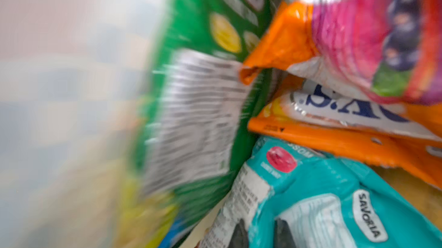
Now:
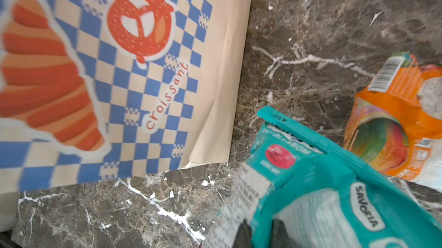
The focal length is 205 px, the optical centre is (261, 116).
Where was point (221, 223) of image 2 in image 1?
moved
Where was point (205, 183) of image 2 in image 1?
out of view
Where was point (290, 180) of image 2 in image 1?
moved
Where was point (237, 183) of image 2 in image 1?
moved
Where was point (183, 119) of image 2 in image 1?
out of view
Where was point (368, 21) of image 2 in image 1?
out of view
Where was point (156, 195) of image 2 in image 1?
out of view
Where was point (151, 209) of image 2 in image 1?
out of view
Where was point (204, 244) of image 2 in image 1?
moved
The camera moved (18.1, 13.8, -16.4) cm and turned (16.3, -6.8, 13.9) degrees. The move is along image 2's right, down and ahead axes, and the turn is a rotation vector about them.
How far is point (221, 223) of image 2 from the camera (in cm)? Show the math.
Same point in image 1: it moved, so can't triangulate
Depth by eye: about 10.0 cm
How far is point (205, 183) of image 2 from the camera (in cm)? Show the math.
Same point in image 1: out of view, so can't triangulate
Depth by eye: about 29.4 cm
